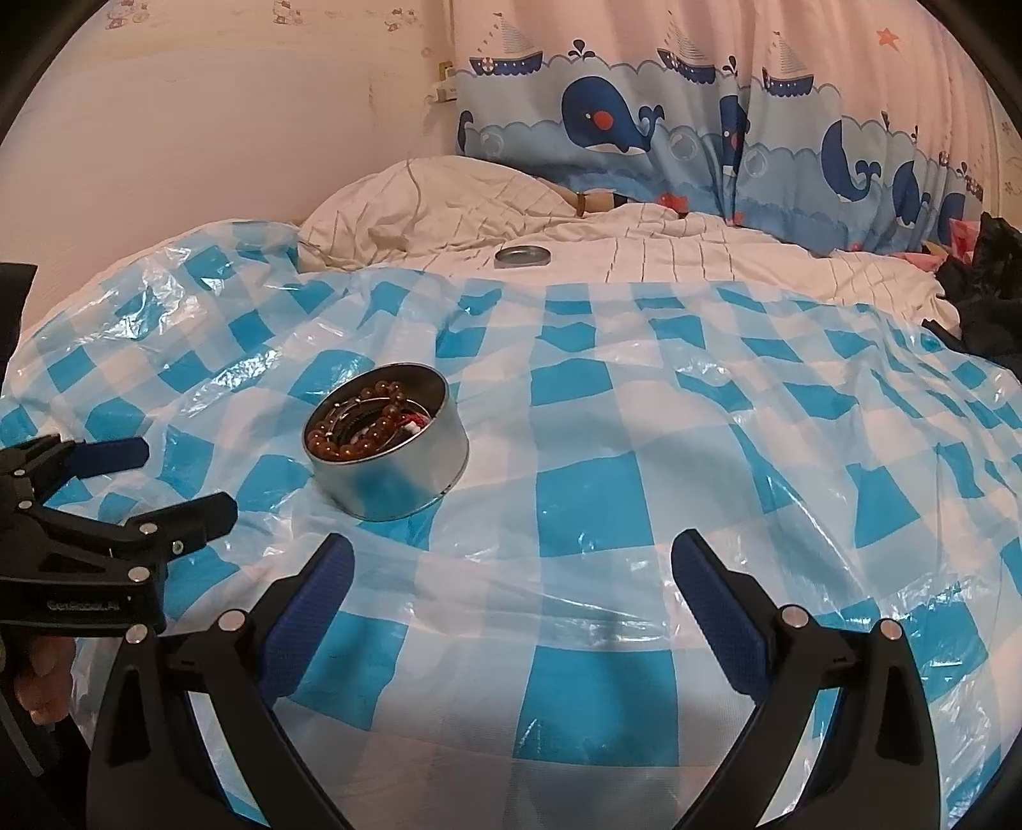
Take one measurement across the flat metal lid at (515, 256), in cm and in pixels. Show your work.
Real size ≈ 10.1 cm
Endpoints: (494, 258), (551, 254)
Size in the image = √((551 − 494)² + (258 − 254)²) = 57 px
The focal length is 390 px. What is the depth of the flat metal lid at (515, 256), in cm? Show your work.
Depth = focal length × real size / size in the image = 390 × 10.1 / 57 = 69.1 cm
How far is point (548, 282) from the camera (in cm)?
54.3
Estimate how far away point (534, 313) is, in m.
0.418
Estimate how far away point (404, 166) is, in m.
0.783
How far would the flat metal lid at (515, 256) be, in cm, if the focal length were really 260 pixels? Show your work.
Depth = focal length × real size / size in the image = 260 × 10.1 / 57 = 46.1 cm
